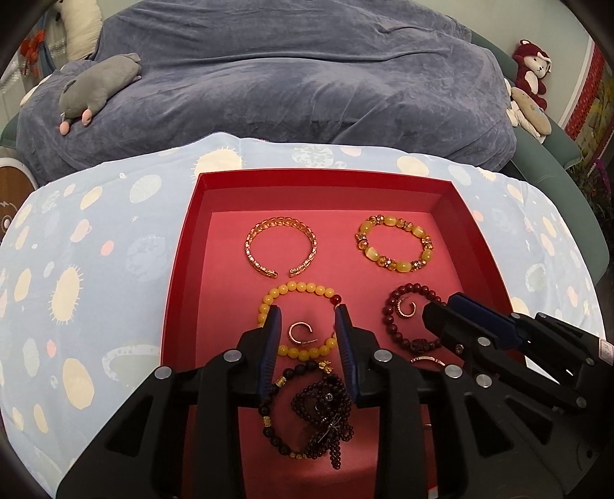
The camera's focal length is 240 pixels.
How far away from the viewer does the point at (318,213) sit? 8.9 in.
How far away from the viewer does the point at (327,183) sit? 8.0 in.
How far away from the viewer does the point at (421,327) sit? 6.8 in.
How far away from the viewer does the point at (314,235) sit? 8.0 in.
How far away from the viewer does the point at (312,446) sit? 4.3 in.
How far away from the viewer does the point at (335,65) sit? 28.2 in.
